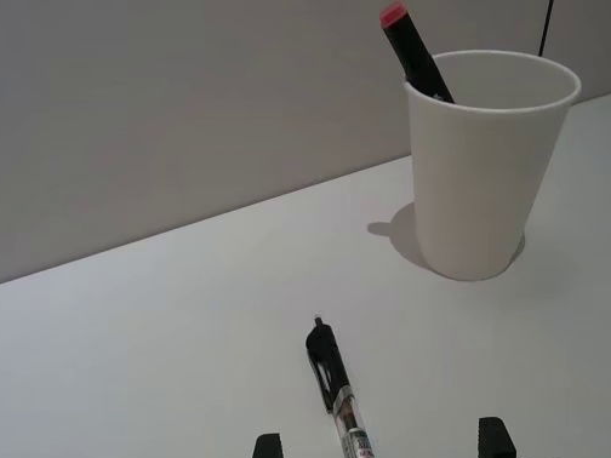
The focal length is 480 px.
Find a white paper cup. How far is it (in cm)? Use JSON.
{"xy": [483, 148], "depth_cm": 22.8}
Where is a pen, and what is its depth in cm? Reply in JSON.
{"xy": [421, 69], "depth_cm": 23.4}
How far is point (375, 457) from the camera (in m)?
0.222
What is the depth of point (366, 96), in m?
0.368
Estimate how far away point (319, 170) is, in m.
0.386
